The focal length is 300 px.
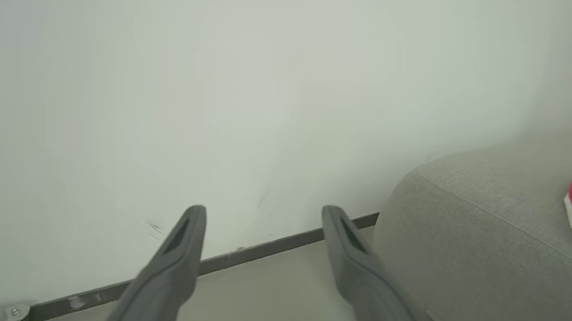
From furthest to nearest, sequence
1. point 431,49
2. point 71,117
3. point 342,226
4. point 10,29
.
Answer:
1. point 431,49
2. point 71,117
3. point 10,29
4. point 342,226

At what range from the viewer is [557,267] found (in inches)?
14.84

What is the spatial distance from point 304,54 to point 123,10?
352 millimetres

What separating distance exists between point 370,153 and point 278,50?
1.328 ft

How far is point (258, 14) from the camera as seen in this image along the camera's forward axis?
0.570 meters

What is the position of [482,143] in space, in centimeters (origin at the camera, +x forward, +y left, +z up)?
(107.3, -69.5, 6.0)

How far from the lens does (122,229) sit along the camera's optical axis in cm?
61.3

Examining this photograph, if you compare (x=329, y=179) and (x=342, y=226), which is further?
(x=329, y=179)

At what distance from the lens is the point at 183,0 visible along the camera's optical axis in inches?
19.97

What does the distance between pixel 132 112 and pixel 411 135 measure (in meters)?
0.750

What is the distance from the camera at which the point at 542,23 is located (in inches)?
37.52

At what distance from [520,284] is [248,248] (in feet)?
1.905

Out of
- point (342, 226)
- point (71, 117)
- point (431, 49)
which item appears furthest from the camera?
point (431, 49)

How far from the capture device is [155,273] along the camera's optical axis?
2.85 inches

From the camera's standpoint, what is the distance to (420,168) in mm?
603

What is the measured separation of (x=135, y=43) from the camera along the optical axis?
50.0 centimetres

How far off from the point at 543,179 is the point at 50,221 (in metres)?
0.897

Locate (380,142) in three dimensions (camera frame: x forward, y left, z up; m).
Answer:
(0.852, -0.266, 0.049)

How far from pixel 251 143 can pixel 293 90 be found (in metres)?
0.151

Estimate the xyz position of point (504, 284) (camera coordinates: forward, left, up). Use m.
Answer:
(0.422, -0.314, -0.179)

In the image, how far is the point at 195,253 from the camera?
87mm

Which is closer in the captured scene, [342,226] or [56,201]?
[342,226]

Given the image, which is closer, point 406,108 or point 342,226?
point 342,226
